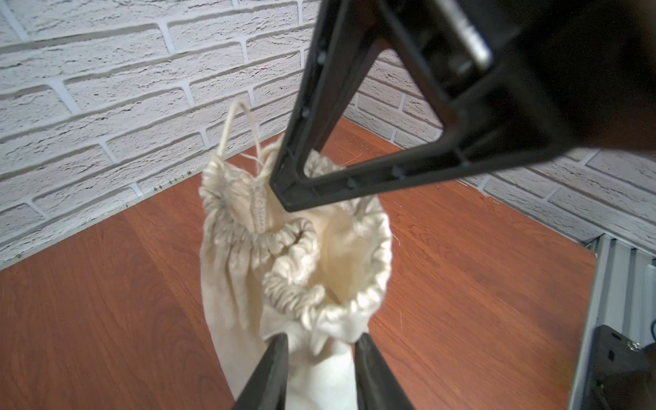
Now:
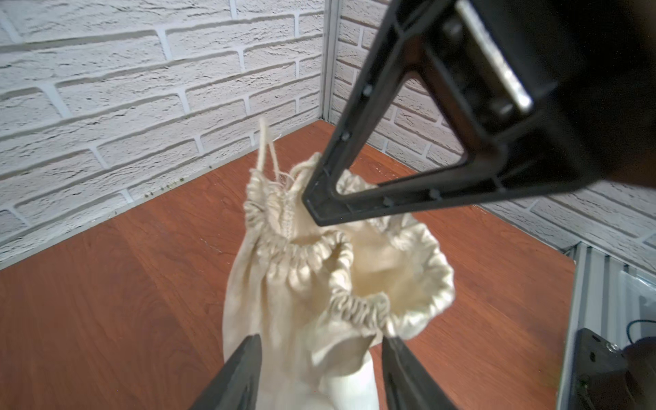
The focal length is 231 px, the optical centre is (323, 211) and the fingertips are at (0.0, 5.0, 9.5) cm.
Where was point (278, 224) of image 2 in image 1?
[249, 213]
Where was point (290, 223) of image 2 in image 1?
[263, 211]
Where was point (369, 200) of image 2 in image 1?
[334, 182]
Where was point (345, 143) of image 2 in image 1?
[306, 120]
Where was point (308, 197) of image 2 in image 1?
[275, 182]
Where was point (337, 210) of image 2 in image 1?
[304, 194]
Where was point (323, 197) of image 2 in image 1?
[289, 181]
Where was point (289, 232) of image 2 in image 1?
[263, 220]
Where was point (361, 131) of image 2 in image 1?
[322, 106]
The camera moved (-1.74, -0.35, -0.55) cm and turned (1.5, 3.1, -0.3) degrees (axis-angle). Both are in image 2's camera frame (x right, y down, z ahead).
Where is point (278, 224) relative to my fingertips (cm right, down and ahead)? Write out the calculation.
In image 1: (249, 213)
Lens distortion: small
Corrected for the turn = (249, 213) rotated by (-1.5, -3.1, 0.3) degrees = (235, 219)
Shift in x = 235 − 278 = -43 px
Pixels from centre = 235 − 323 = -88 px
Depth = (focal length × move right − pixels from centre × move ahead) ÷ shift = (231 × (-1.74) − (-88) × (-0.55)) ÷ (-43) = (-401.94 − 48.4) ÷ (-43) = -450.34 ÷ (-43) = 10.5 cm
Right of the camera = (x − centre x) × depth ÷ focal length = (278 − 323) × 10.5 ÷ 231 = -2.0 cm
Down from the camera = (y − centre y) × depth ÷ focal length = (224 − 211) × 10.5 ÷ 231 = 0.6 cm
Offset = (right, down, depth) − fingertips = (-2.0, 0.6, 10.5) − (0.0, 5.0, 9.5) = (-2.0, -4.4, 1.0) cm
Would closing now pinch that exact spot? no
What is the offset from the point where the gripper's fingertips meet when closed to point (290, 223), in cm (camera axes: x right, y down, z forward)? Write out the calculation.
In image 1: (263, 211)
Lens distortion: small
Corrected for the turn = (263, 211) rotated by (-1.5, -3.1, 0.3) degrees = (249, 217)
Shift in x = 249 − 290 = -41 px
Pixels from centre = 249 − 323 = -74 px
Depth = (focal length × move right − pixels from centre × move ahead) ÷ shift = (231 × (-1.74) − (-74) × (-0.55)) ÷ (-41) = (-401.94 − 40.7) ÷ (-41) = -442.64 ÷ (-41) = 10.8 cm
Right of the camera = (x − centre x) × depth ÷ focal length = (290 − 323) × 10.8 ÷ 231 = -1.5 cm
Down from the camera = (y − centre y) × depth ÷ focal length = (223 − 211) × 10.8 ÷ 231 = 0.6 cm
Offset = (right, down, depth) − fingertips = (-1.5, 0.6, 10.8) − (0.0, 5.0, 9.5) = (-1.5, -4.4, 1.3) cm
Would closing now pinch that exact spot? no
